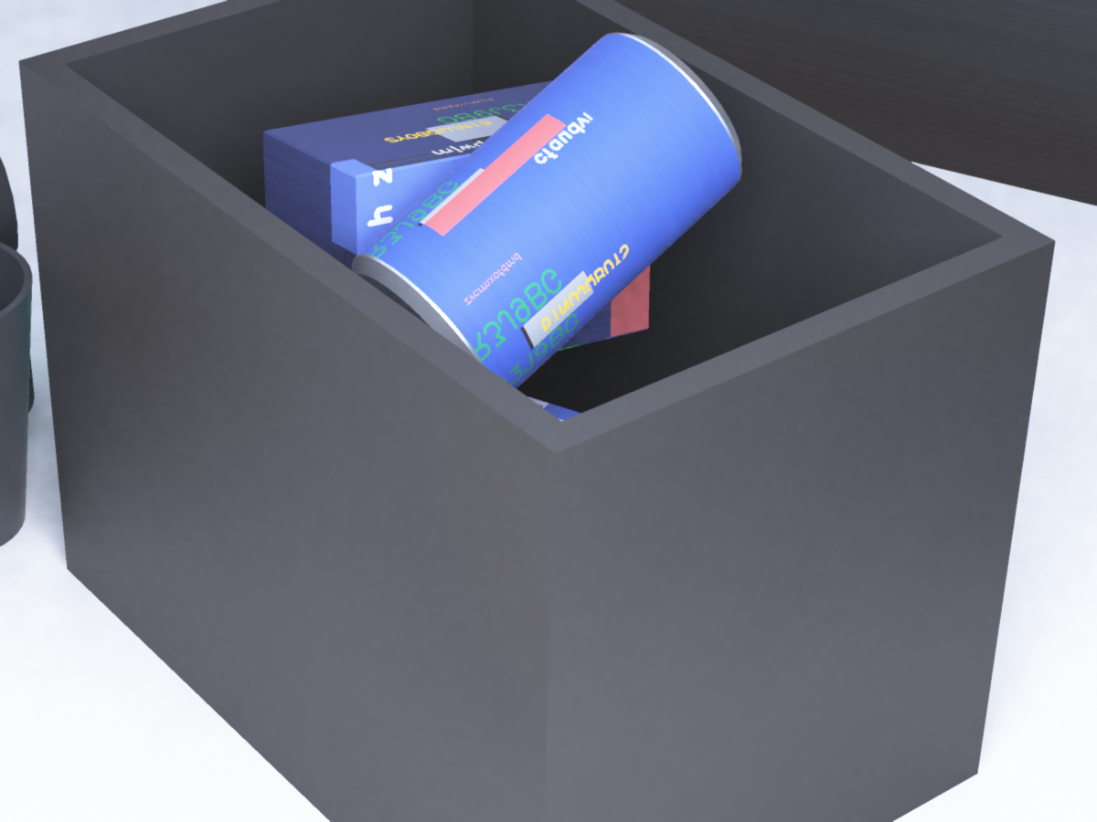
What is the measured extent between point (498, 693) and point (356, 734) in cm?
10.2

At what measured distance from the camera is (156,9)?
148.0cm

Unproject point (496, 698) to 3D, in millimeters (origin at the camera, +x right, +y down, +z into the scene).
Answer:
(-16, 87, 807)

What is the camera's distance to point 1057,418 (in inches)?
45.53

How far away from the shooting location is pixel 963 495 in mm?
873

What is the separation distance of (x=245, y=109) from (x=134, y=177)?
10.9 cm

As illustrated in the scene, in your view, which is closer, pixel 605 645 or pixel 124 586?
pixel 605 645

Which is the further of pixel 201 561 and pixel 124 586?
pixel 124 586

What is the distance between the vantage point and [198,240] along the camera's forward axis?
0.865m

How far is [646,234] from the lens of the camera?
0.859 meters

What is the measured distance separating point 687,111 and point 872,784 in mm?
242

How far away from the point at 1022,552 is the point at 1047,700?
0.306 feet

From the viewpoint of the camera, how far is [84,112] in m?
0.901

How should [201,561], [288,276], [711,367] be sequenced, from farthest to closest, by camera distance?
[201,561], [288,276], [711,367]

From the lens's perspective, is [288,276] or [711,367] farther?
[288,276]

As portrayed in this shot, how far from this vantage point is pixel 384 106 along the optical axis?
103.0cm

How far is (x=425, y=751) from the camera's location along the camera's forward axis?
0.857 m

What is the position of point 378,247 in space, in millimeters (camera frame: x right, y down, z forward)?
(-54, -51, 846)

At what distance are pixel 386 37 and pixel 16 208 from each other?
0.339 meters

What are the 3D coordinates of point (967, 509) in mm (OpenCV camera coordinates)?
(137, 32, 878)

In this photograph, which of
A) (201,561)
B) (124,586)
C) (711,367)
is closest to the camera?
(711,367)

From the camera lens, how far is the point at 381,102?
102.8cm

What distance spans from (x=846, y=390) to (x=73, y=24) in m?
0.770
